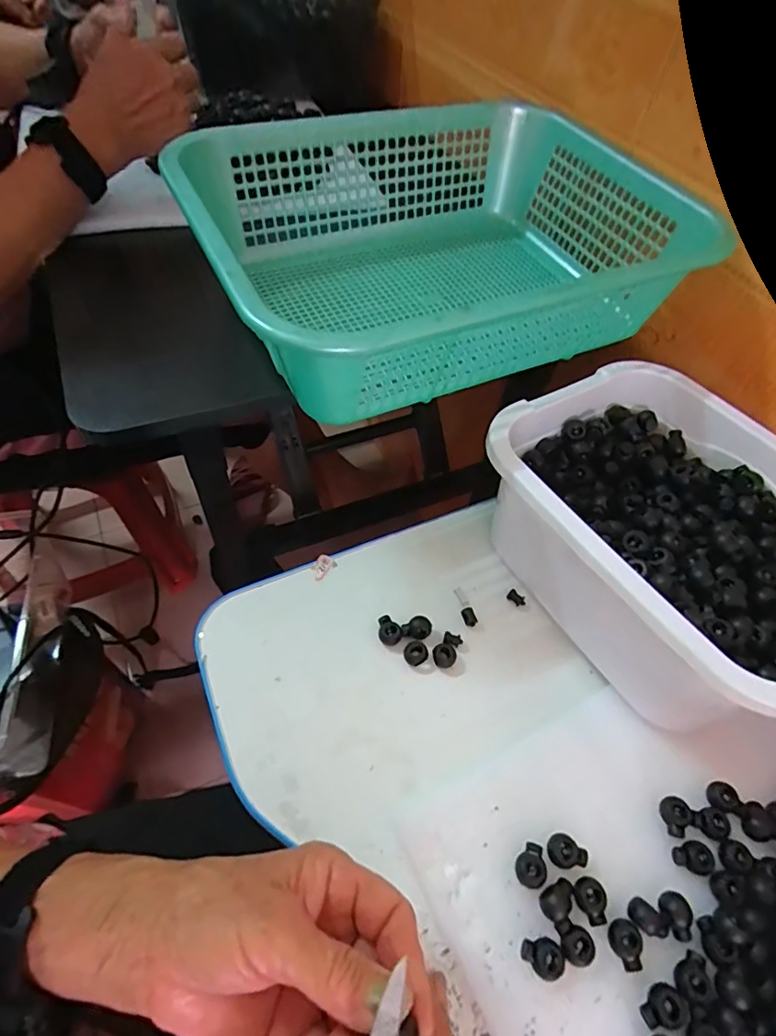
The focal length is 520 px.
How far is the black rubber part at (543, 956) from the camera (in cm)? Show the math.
Edges: (521, 956), (565, 956)
Physical size ≈ 2.4 cm
Size in the image = 565 − 521 = 44 px
Distance from the camera = focal length × physical size ÷ size in the image = 520 × 2.4 ÷ 44 = 28.4 cm
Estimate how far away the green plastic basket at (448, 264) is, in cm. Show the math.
Edges: (248, 326), (691, 195)
Physical size ≈ 39.9 cm
Size in the image = √((691 − 248)² + (326 − 195)²) = 462 px
Distance from the camera = focal length × physical size ÷ size in the image = 520 × 39.9 ÷ 462 = 44.9 cm
